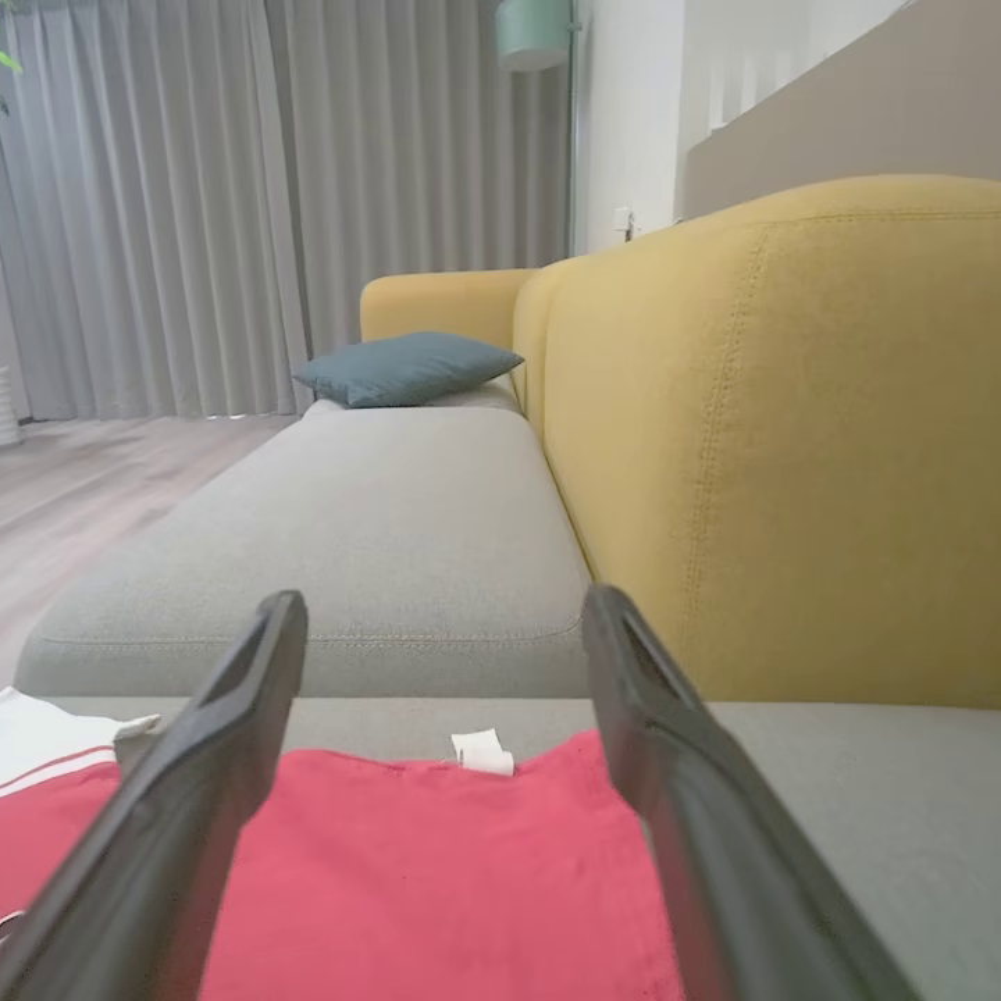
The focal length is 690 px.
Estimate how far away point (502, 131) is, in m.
3.291
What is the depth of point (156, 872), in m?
0.067
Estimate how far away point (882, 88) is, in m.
0.764
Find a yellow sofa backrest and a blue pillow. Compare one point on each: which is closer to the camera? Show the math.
Yellow sofa backrest: at (832, 377), depth ≈ 43.5 cm
Blue pillow: at (406, 370), depth ≈ 166.2 cm
Depths: 43.5 < 166.2
Closer: yellow sofa backrest
